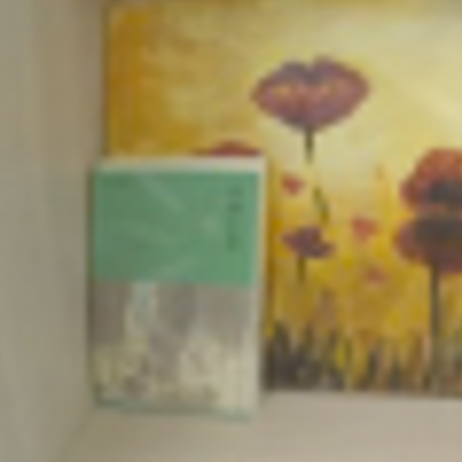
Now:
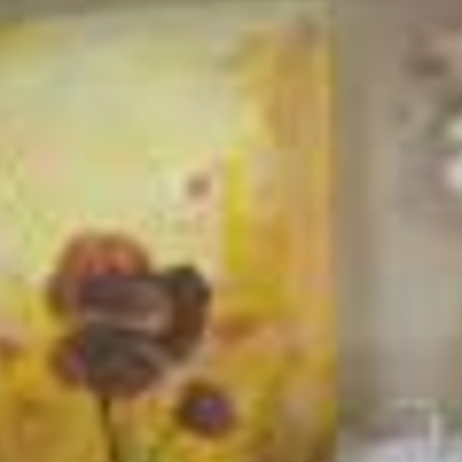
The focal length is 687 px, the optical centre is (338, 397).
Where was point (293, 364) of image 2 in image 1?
out of view
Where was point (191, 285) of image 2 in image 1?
out of view
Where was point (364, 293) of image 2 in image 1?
out of view
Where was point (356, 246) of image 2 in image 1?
out of view
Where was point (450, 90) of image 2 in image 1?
out of view
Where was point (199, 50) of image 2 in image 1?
out of view
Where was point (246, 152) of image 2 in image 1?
out of view
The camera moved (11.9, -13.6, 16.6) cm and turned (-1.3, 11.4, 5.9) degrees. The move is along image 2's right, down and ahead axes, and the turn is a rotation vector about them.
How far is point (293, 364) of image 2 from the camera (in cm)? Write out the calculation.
Same point in image 1: out of view, so can't triangulate
Estimated depth ≈ 48.4 cm
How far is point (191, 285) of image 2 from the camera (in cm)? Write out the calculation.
Same point in image 1: out of view, so can't triangulate
Estimated depth ≈ 45.4 cm
